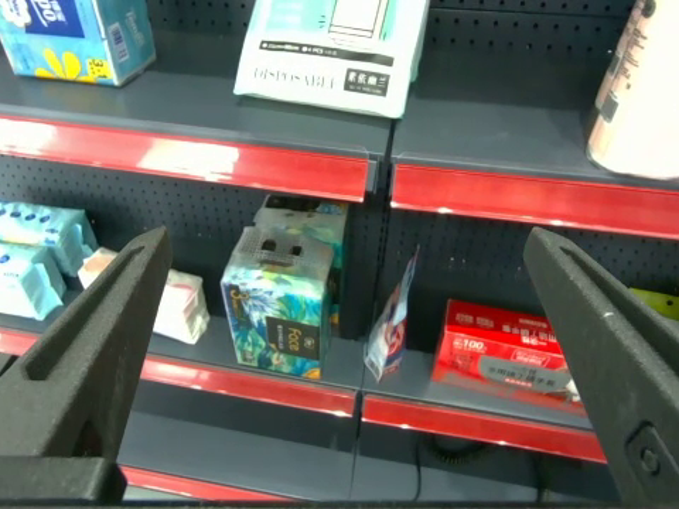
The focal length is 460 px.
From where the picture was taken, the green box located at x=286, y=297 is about 583 mm away.
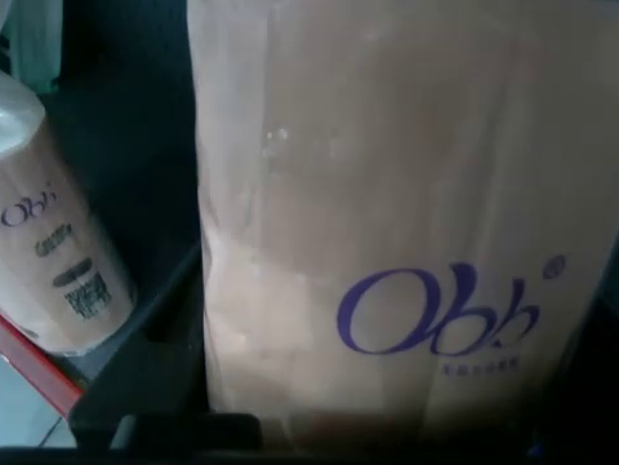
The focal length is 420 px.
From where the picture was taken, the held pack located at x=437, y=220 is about 56 mm away.
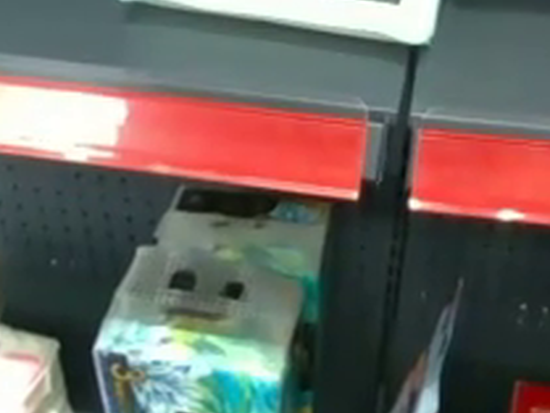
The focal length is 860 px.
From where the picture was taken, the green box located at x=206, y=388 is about 586 mm away.
